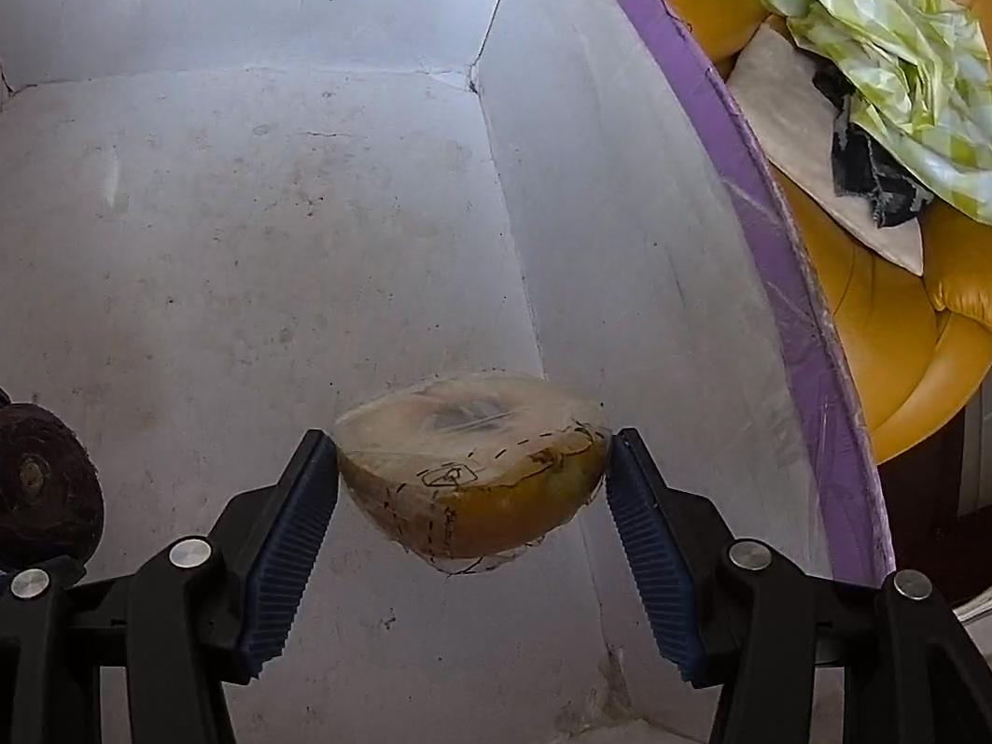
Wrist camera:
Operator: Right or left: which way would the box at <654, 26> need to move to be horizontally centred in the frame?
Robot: Left.
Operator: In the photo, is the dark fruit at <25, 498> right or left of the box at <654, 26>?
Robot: Left.
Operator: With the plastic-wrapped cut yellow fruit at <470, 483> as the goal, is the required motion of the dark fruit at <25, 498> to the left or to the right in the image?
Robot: Right.
